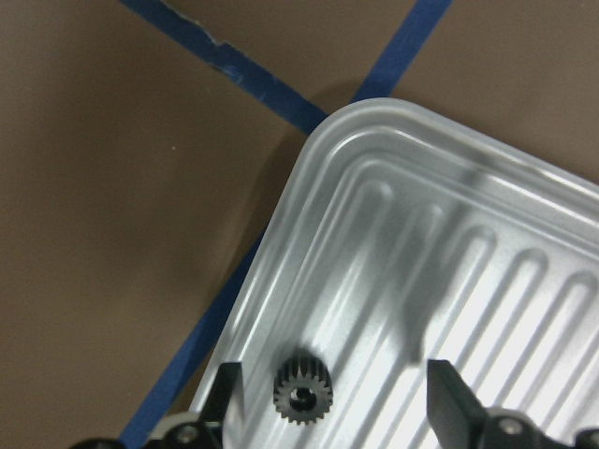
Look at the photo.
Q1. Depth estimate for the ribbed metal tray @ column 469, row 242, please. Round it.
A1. 15cm

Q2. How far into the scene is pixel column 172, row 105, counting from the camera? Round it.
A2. 15cm

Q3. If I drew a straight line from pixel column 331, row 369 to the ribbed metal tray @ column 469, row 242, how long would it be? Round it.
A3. 7cm

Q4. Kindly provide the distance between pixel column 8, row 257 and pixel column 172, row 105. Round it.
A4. 9cm

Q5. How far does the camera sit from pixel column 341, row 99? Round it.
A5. 15cm

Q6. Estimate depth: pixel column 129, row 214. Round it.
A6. 16cm

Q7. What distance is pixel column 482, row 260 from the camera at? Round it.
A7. 16cm

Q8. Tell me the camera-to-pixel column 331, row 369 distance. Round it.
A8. 16cm

